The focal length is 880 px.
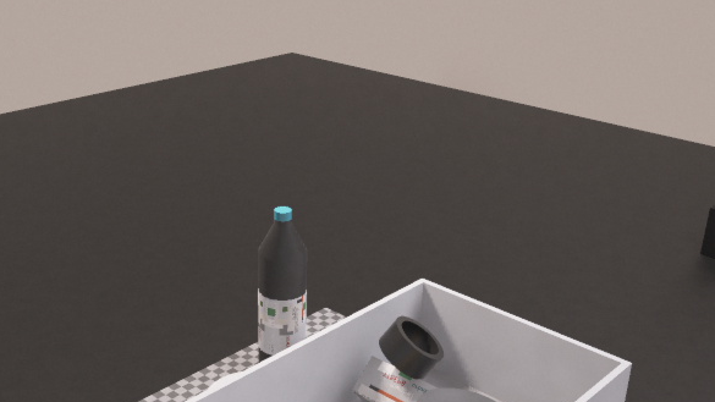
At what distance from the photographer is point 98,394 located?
9.186ft

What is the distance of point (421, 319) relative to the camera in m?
1.64

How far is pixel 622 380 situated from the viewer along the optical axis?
4.518ft

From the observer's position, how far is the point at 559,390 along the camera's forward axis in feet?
4.84

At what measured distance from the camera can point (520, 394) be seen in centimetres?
153.1

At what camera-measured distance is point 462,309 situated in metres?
1.57

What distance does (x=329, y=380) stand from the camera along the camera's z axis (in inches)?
57.79

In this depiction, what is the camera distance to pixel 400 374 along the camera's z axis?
4.790ft

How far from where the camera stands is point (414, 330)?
1495 millimetres
